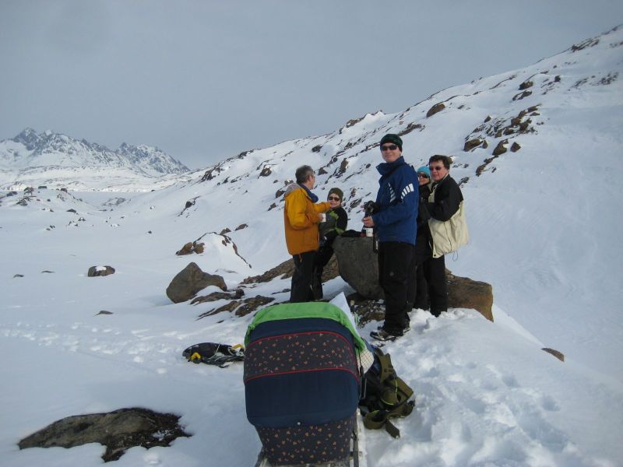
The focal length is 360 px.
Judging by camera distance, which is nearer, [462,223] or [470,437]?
[470,437]

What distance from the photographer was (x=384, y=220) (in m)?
4.70

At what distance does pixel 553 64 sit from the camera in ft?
138

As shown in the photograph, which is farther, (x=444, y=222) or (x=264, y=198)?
(x=264, y=198)

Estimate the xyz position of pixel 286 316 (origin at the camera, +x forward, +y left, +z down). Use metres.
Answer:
(2.71, 0.18, 0.62)

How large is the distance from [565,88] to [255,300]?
109 feet

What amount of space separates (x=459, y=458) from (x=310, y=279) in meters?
3.79

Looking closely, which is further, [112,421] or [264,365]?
[112,421]

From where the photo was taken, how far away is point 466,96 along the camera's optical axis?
43844 mm

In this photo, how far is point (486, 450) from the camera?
9.00 ft

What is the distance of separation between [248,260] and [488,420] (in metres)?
23.1

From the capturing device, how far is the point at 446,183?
17.3 feet

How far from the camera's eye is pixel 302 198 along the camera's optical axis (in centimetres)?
567

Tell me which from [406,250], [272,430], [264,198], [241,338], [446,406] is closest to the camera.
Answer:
[272,430]

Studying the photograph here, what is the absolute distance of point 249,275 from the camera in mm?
19016

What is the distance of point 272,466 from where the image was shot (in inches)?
103

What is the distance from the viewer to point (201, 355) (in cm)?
558

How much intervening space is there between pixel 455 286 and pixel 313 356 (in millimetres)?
4610

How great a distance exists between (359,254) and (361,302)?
0.90 m

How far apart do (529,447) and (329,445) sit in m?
1.49

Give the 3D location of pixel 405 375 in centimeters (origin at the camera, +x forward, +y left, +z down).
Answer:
(407, -105, 159)

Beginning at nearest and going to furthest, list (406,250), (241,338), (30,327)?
(406,250) < (241,338) < (30,327)

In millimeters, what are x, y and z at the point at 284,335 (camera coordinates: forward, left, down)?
(2596, 191, 729)
